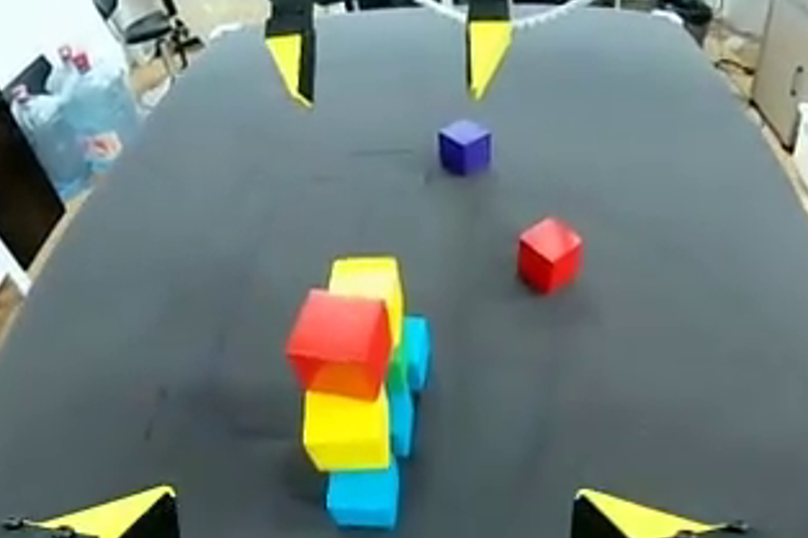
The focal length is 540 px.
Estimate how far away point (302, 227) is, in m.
0.417
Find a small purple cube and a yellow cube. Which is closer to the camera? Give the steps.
Small purple cube: pixel (464, 140), depth ≈ 41.2 cm
Yellow cube: pixel (343, 431), depth ≈ 20.3 cm
Comparison: 20.3 < 41.2
Answer: yellow cube
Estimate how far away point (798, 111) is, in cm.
142.5
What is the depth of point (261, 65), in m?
0.635
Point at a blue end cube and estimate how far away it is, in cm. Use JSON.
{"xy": [361, 500], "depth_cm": 24.3}
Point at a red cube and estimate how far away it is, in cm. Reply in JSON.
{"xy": [549, 248], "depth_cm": 32.8}
